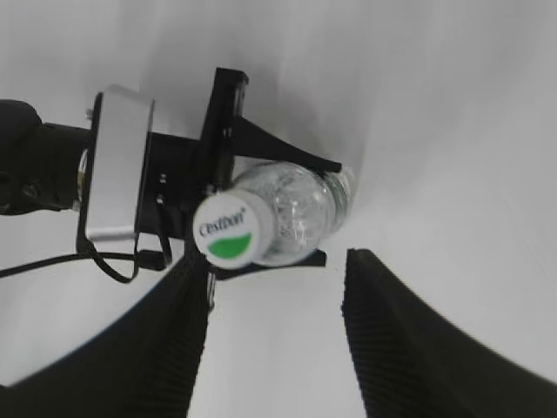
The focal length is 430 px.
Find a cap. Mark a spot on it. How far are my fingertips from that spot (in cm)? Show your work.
Where the fingertips would meet: at (276, 282), depth ~ 12.1 cm
Cap: at (228, 232), depth ~ 17.2 cm
Ahead = object depth - fingertip depth = 17.2 - 12.1 = 5.1 cm
Right of the fingertips ~ -2.0 cm
Down from the fingertips ~ -0.9 cm
Straight-line distance = sqrt(ahead**2 + right**2 + down**2) = sqrt(5.1**2 + (-2.0)**2 + (-0.9)**2) = 5.6 cm
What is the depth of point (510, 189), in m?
0.30
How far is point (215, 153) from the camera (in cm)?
26.7
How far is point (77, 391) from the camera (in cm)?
6.1
